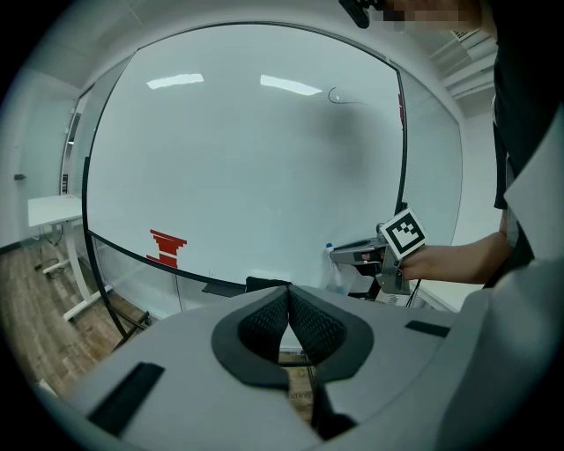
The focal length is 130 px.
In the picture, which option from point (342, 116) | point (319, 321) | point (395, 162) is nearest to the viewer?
point (319, 321)

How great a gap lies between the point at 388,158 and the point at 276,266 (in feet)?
1.443

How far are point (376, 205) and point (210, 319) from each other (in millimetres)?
414

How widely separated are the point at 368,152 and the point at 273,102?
27.7 cm

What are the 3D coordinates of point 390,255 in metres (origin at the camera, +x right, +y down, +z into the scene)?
(0.186, 0.055, 0.191)

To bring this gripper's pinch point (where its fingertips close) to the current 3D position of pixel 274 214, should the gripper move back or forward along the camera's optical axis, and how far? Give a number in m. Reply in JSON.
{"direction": "forward", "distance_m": 0.195}

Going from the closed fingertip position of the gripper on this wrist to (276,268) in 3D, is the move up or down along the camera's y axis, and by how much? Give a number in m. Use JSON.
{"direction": "down", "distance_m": 0.060}

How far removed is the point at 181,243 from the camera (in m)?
0.296

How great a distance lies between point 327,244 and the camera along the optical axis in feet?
1.027

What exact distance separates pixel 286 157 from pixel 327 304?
29.3 cm

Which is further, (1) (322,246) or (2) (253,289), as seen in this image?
(1) (322,246)

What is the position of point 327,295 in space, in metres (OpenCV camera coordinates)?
(0.031, 0.051, 0.086)

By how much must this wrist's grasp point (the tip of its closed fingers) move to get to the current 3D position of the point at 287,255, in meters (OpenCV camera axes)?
(0.002, 0.027, 0.216)

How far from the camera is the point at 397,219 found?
0.593 feet

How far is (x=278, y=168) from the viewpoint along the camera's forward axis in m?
0.287

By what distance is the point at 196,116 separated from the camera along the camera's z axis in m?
0.242

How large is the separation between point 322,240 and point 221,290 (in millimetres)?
291

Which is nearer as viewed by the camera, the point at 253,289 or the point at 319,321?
the point at 319,321

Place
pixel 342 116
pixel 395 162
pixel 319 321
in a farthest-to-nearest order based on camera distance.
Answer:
1. pixel 395 162
2. pixel 342 116
3. pixel 319 321

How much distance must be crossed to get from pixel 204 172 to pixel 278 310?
318mm

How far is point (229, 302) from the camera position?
7.6 cm

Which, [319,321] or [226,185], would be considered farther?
[226,185]

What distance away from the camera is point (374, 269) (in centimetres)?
26.2

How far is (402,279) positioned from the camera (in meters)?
0.189

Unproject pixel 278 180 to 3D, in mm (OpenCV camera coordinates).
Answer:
(-11, -100, 292)

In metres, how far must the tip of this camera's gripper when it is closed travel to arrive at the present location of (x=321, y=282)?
0.279

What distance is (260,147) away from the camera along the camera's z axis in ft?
0.901
